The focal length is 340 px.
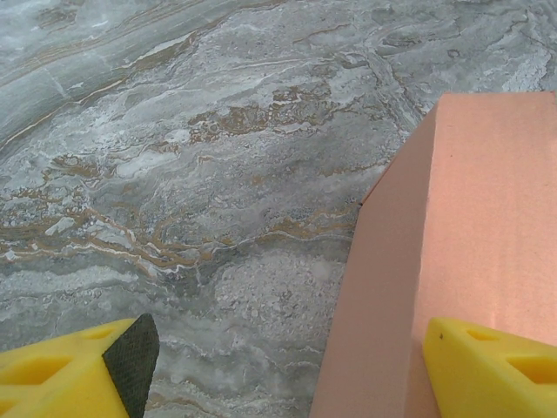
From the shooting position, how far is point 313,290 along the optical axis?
20.4 cm

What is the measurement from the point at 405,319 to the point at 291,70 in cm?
23.7

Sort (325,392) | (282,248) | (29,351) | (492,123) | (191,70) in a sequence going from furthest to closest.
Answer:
(191,70) > (282,248) > (325,392) > (492,123) > (29,351)

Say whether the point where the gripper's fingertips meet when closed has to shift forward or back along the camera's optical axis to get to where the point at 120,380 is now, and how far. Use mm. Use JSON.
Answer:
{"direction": "back", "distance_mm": 17}

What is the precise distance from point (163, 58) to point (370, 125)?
0.573 ft

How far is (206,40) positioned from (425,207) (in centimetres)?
25.1

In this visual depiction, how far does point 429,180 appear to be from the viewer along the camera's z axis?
12.2cm

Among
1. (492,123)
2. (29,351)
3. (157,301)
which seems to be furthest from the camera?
(157,301)

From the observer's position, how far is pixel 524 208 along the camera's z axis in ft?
0.367

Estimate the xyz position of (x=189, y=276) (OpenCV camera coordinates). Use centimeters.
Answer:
(-5.4, 3.9, 19.9)

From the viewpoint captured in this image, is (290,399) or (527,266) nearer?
(527,266)

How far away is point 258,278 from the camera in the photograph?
20.3cm

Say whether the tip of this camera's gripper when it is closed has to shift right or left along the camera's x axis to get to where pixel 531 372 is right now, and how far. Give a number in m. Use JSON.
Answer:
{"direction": "right", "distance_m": 0.049}

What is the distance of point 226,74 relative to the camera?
274mm

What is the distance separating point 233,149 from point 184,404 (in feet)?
0.520

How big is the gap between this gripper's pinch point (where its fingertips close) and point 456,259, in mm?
58

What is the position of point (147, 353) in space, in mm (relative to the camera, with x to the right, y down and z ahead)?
(-35, 38, 89)

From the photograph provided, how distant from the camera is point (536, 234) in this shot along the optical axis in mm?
108

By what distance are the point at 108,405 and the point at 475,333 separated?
0.083 m

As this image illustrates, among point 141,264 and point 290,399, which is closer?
point 290,399

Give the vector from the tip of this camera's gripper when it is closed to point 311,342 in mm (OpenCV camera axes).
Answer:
(15, 39, 97)

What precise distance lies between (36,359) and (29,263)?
152 mm

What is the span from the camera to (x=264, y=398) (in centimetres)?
17.5

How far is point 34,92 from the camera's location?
244 mm

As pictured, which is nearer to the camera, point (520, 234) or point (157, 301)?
point (520, 234)

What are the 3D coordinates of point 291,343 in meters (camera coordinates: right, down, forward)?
(0.005, 0.074, 0.189)

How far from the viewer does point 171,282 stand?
0.196 metres
